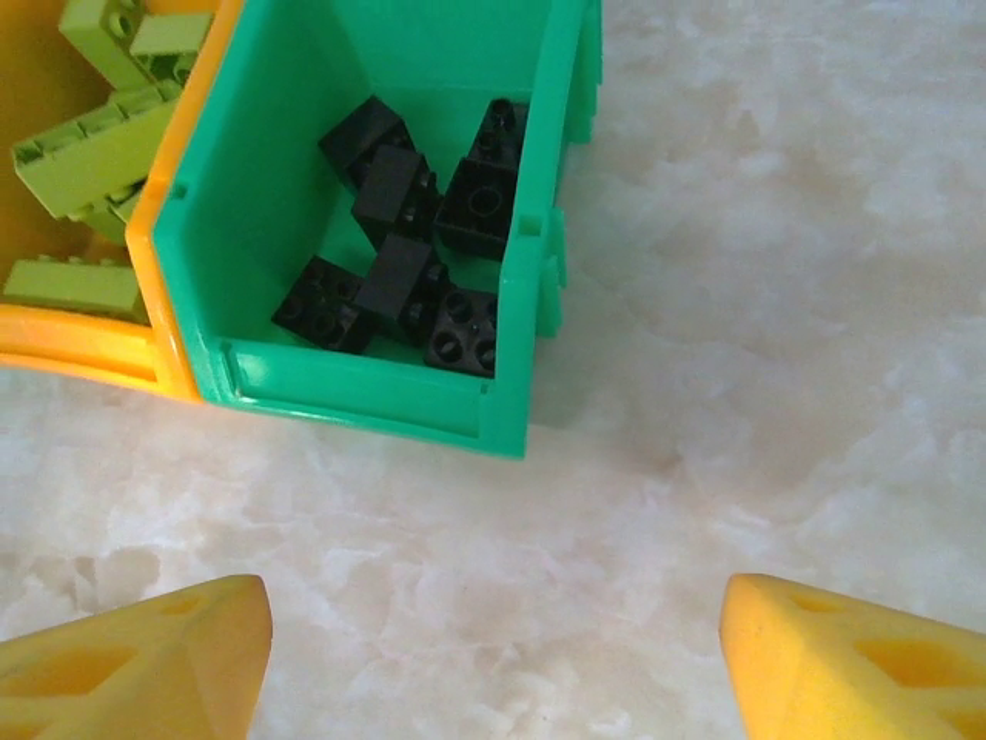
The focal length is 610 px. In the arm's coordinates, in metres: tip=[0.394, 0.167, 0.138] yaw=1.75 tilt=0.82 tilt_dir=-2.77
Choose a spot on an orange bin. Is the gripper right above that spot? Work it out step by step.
Orange bin: pixel (50, 85)
Spot straight below the gripper: (567, 601)
Error right in the picture ≈ -0.209 m
Error up in the picture ≈ 0.209 m
Picture right, in the arm's axes = (cos(yaw), sin(yaw)) = (cos(1.75), sin(1.75)) = (-0.178, 0.984)
Picture up, in the arm's axes = (-sin(yaw), cos(yaw)) = (-0.984, -0.178)
Move = error right × picture right + error up × picture up = -0.209 × (-0.178, 0.984) + 0.209 × (-0.984, -0.178) = (-0.168, -0.243) m
Goal = tip + move = (0.394, 0.167) + (-0.168, -0.243) = (0.226, -0.076) m
Distance to move = √((-0.168)² + (-0.243)²) = 0.295 m
Lined up (within 0.02 m)? 0.295 ≥ 0.02, so no
